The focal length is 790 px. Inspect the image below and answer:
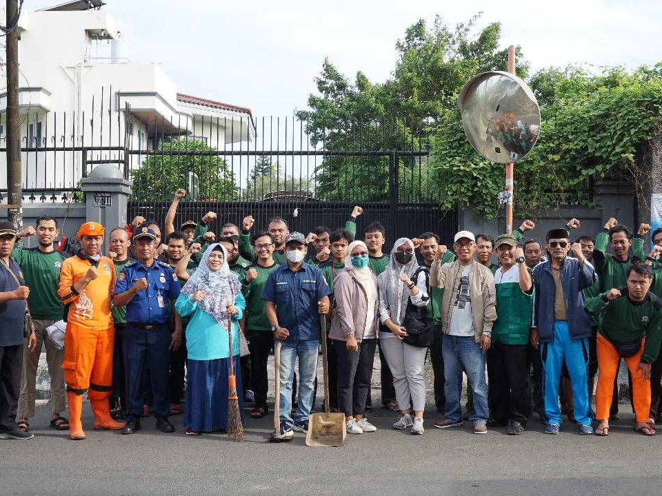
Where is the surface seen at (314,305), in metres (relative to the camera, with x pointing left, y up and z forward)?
(0.16, -0.55, 7.50)

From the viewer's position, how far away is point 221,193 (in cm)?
1278

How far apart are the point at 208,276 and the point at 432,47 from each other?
22.0m

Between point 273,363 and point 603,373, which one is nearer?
point 603,373

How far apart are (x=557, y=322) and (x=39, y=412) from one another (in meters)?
5.54

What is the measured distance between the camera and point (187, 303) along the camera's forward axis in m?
7.43

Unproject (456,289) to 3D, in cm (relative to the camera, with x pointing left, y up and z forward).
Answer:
(-121, -40, 756)

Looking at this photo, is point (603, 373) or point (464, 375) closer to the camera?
point (603, 373)

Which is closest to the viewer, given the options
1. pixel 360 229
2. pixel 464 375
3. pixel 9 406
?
pixel 9 406

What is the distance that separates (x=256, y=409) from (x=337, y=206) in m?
4.45

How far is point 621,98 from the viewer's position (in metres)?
11.4

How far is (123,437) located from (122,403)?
805mm

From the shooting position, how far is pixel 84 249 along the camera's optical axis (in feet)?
25.0

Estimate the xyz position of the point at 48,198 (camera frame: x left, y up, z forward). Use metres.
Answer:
(4.54, 0.80, 12.94)

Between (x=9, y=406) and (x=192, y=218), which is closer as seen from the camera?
(x=9, y=406)

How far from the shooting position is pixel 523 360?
7483 millimetres

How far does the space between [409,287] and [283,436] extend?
1779 mm

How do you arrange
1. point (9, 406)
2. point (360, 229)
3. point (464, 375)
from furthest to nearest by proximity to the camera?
1. point (360, 229)
2. point (464, 375)
3. point (9, 406)

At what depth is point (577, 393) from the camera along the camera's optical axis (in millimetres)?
7336

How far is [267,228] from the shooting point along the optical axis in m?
11.9

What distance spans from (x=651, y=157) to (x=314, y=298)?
650cm

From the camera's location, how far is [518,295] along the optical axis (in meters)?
7.49

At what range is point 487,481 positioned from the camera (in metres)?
5.74
